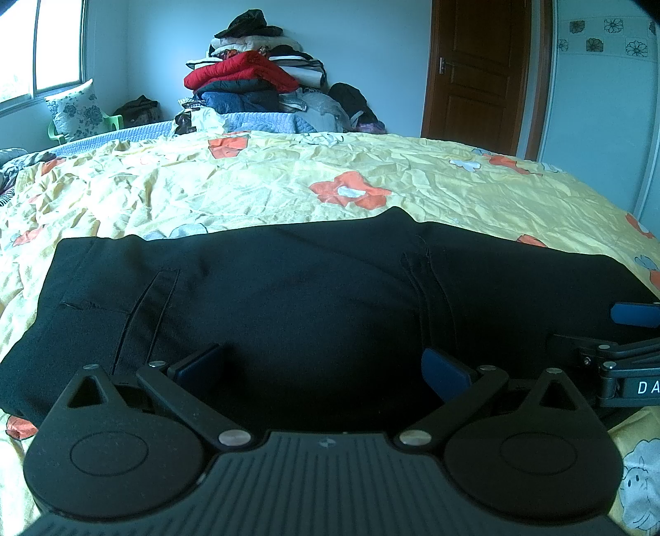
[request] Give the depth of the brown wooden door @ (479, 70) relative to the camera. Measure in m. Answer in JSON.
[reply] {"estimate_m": 1.77}
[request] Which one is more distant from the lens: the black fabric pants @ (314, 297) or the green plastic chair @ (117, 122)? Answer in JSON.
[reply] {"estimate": "green plastic chair"}
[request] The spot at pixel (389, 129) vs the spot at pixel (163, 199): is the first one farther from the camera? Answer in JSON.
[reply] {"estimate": true}
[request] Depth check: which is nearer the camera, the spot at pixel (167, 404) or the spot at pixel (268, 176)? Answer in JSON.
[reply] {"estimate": "spot at pixel (167, 404)"}
